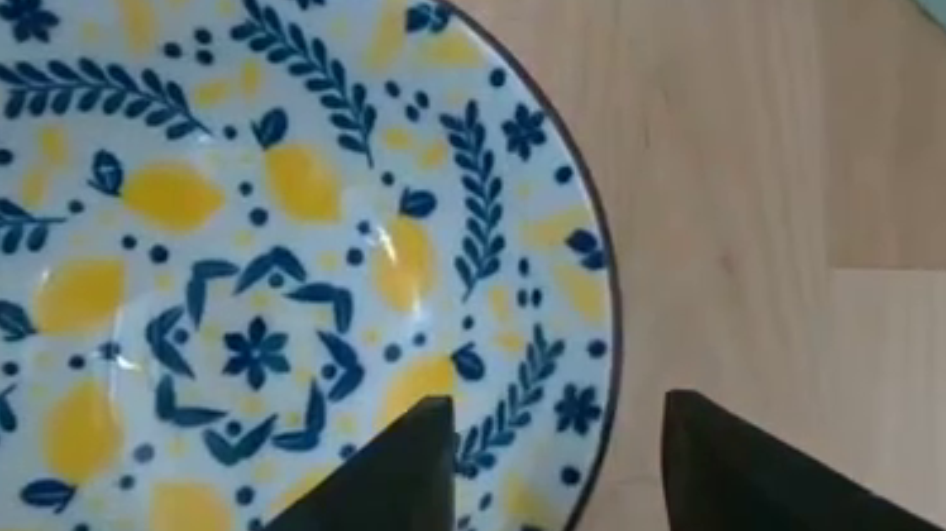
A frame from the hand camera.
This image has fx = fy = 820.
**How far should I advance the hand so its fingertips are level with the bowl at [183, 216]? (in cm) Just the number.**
5.7

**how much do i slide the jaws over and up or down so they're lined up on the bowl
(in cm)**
left by 6.7 and up by 1.3

